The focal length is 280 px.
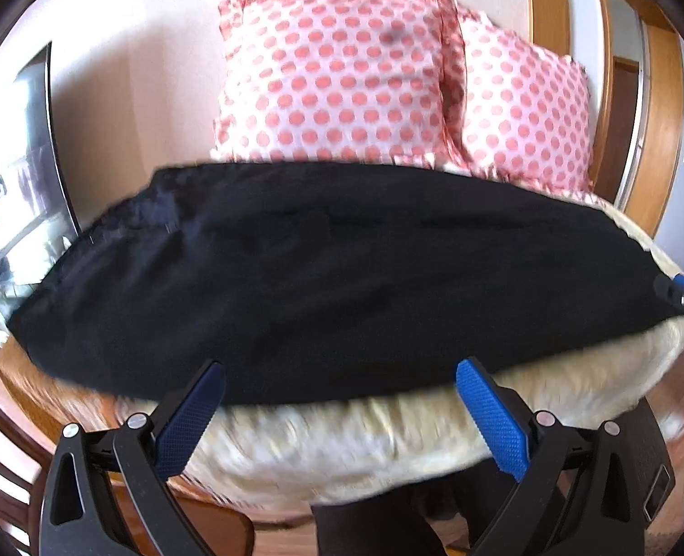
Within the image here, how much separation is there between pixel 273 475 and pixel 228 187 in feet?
1.093

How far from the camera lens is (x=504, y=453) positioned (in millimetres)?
62

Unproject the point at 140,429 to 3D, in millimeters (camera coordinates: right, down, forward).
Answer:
(-58, 43, 55)

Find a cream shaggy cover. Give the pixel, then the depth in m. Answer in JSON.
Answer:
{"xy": [344, 446], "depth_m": 0.117}

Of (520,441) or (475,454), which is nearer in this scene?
(520,441)

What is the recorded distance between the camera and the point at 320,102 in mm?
430

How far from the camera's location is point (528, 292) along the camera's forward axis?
0.192 metres

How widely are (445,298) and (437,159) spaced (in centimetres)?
38.5

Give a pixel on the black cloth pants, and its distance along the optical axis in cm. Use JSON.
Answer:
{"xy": [344, 278], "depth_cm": 19.9}

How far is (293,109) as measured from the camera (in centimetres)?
43.1

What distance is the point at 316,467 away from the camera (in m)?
0.121

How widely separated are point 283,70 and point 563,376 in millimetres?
582

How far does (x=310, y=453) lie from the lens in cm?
11.7

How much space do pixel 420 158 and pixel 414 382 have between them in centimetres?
45.5

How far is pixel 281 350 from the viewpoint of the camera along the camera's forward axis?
14.6cm

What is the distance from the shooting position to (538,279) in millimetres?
206

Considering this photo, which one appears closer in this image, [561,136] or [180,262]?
[180,262]

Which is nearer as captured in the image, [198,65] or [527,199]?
[527,199]

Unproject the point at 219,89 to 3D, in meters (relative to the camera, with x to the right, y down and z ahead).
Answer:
(-0.280, -0.437, 0.490)
